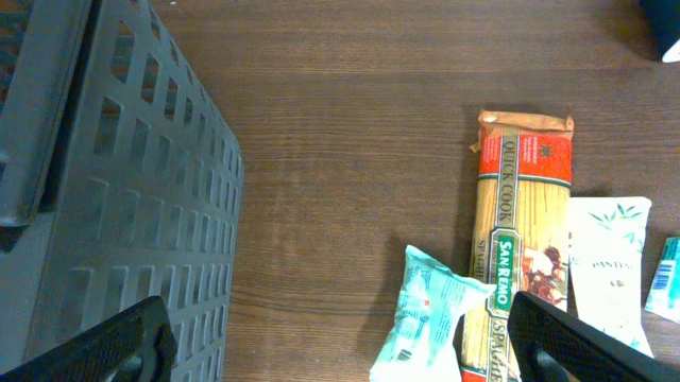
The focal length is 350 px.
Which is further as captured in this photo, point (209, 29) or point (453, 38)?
point (209, 29)

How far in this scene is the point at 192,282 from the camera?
0.255 m

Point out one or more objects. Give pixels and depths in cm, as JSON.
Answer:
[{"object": "grey slatted crate", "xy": [106, 191], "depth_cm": 14.8}, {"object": "pale teal packet", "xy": [431, 317], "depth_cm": 30.8}]

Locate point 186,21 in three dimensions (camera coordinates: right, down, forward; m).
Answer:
(-0.199, -0.220, 0.441)

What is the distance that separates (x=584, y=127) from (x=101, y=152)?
0.431 m

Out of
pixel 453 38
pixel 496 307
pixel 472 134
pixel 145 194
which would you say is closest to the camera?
pixel 145 194

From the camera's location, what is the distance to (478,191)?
35.0 cm

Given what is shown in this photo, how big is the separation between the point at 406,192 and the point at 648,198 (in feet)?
0.803

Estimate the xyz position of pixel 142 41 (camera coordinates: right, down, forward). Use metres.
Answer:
(-0.101, -0.077, 0.175)

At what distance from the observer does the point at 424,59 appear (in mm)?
401

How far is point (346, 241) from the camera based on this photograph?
0.365 meters

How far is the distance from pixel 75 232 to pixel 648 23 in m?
0.555

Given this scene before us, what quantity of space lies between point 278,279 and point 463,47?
0.336 meters

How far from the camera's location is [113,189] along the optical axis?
0.503ft

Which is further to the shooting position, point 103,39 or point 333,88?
point 333,88

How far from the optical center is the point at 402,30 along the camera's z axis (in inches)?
16.20

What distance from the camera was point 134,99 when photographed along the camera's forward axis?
0.167m

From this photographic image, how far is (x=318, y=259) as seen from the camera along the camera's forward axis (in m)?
0.364
